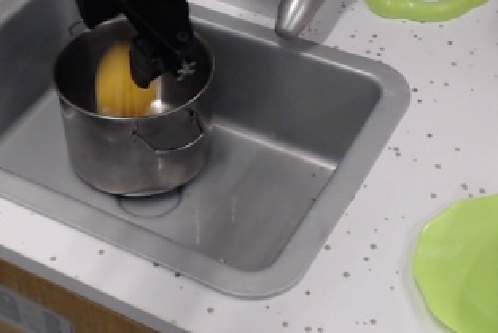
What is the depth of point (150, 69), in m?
0.494
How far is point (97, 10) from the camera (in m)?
0.538
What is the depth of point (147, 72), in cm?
49.7
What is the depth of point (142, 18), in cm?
47.3
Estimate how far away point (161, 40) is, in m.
0.481
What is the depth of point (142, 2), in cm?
47.6
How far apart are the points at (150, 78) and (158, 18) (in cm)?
4.2
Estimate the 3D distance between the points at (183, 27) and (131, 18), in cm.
4.0
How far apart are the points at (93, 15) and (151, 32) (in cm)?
6.6
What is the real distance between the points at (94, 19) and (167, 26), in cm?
8.6
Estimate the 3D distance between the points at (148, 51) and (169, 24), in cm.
1.9
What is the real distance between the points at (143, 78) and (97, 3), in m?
0.058
